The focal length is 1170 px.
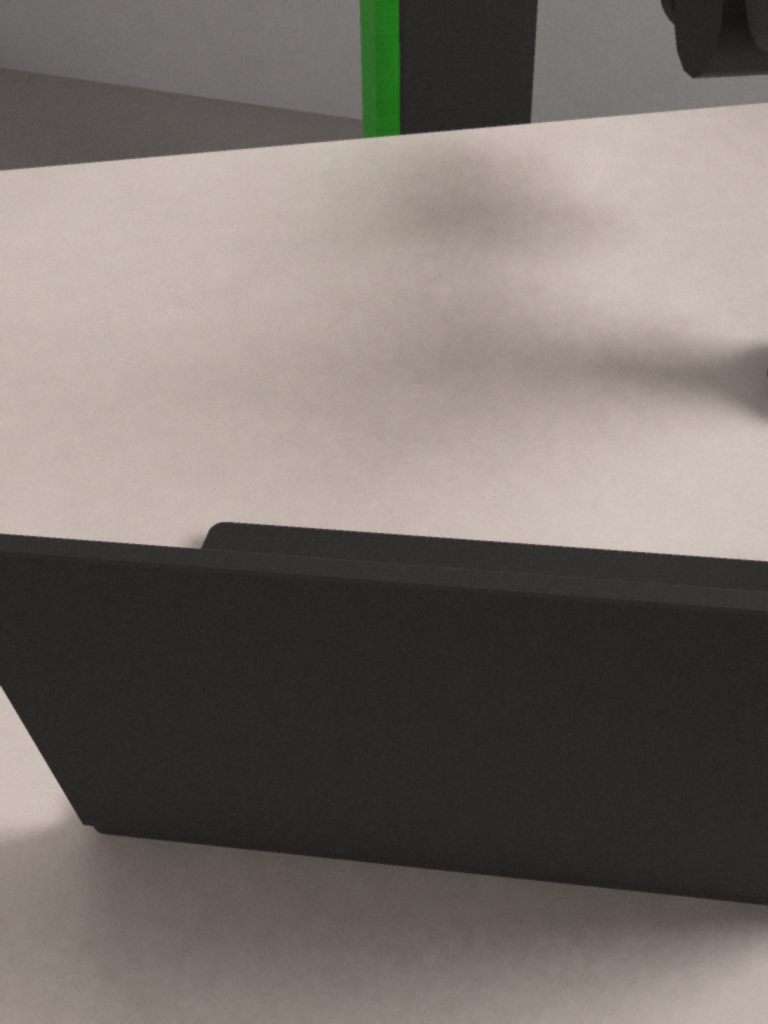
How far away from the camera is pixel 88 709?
0.404m

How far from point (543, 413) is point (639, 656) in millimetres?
444

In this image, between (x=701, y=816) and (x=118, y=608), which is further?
(x=701, y=816)

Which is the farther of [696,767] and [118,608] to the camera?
[696,767]

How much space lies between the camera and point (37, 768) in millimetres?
523

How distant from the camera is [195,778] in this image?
437 mm

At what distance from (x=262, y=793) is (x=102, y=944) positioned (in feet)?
0.290

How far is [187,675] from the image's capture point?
377 mm

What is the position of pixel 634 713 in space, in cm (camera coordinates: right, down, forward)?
(7.7, 6.2, 35.9)

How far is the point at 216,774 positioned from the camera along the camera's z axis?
0.432m

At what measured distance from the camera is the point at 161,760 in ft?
1.406

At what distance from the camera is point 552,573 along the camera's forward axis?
611 millimetres

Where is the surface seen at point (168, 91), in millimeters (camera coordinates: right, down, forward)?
(-723, -1411, 3911)

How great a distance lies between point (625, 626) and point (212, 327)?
0.605 metres

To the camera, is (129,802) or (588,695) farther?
(129,802)

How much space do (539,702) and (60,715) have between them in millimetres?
170

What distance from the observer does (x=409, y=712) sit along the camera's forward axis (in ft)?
1.235
